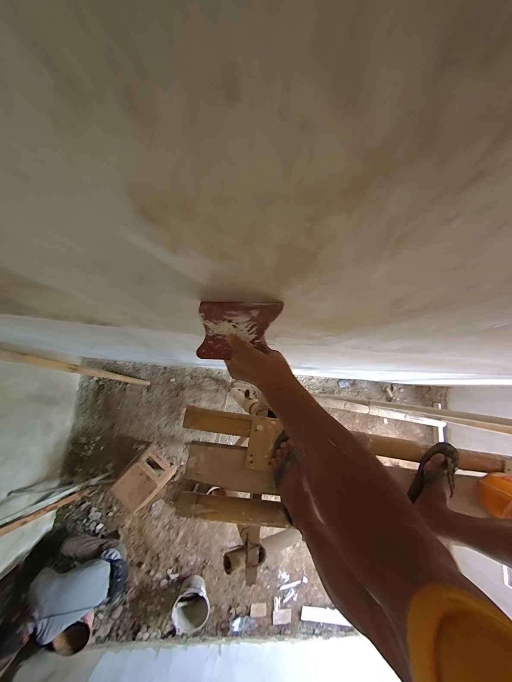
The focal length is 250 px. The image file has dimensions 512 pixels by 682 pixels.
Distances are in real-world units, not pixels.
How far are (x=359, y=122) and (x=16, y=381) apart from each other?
2269mm

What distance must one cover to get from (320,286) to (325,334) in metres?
0.357

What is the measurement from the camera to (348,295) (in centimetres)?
44.9

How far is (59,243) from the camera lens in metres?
0.333

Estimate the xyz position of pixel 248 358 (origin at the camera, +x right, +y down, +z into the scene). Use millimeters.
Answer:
(-11, 27, 387)

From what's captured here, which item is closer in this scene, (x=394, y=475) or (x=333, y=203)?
(x=333, y=203)

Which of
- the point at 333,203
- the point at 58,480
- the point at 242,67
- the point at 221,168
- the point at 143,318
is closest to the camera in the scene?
the point at 242,67

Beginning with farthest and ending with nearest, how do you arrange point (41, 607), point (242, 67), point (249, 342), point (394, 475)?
1. point (41, 607)
2. point (394, 475)
3. point (249, 342)
4. point (242, 67)

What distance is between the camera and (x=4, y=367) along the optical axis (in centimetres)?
156.9

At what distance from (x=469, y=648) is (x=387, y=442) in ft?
2.635

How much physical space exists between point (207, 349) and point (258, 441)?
0.446 m

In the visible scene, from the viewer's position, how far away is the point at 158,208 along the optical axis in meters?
0.252

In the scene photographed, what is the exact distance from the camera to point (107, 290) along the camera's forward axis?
1.653ft

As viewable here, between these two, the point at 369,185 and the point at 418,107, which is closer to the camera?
the point at 418,107

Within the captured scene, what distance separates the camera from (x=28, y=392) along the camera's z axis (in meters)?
1.787

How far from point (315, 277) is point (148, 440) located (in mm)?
2605

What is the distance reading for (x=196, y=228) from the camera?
283 millimetres

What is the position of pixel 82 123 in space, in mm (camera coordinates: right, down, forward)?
(-120, -150, 174)

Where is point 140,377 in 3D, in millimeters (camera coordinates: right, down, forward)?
(-1167, 370, 2559)

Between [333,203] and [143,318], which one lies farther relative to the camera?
[143,318]

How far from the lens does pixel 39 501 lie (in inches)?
68.27

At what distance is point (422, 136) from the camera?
0.165 m

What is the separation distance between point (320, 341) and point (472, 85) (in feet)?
2.383
